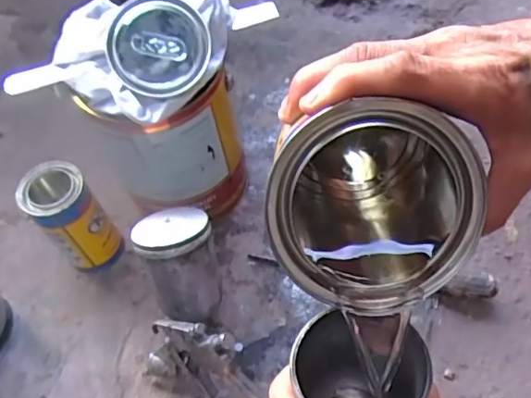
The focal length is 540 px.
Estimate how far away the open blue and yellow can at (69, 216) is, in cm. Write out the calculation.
Opposite edges: (30, 169), (116, 260)
Physical size ≈ 15.1 cm
Apparent size = √((116 − 30)² + (260 − 169)²) = 125 px
Depth = focal length × physical size / apparent size = 540 × 15.1 / 125 = 65.2 cm
